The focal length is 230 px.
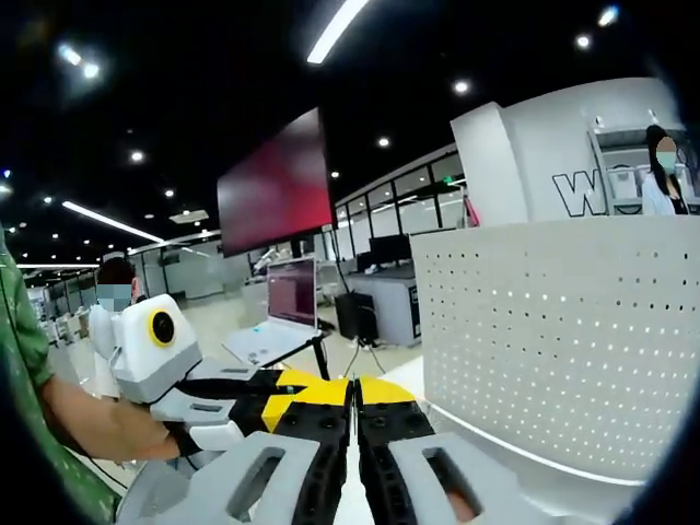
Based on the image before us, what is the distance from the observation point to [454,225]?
3491mm

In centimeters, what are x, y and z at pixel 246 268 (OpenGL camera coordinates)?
(-275.5, 6.7, -553.2)

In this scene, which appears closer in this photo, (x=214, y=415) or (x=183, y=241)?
(x=214, y=415)

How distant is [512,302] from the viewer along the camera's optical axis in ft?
0.818

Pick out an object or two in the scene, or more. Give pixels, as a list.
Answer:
- mounting plate (548, 338)

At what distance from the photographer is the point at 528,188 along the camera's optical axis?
187.2cm

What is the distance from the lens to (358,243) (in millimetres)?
5689

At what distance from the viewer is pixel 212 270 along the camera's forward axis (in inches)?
205.49

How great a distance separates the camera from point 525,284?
0.229 m

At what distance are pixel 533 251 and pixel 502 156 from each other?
245.0 centimetres

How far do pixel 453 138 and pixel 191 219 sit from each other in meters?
5.724

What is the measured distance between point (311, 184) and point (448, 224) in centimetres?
352.6

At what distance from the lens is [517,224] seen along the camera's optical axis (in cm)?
22.5

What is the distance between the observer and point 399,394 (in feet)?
0.277

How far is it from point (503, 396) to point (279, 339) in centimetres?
65.5

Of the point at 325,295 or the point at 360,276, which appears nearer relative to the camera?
the point at 360,276

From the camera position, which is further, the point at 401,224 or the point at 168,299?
the point at 401,224

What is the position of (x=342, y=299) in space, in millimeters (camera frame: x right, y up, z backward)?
(-124, -332, -2721)
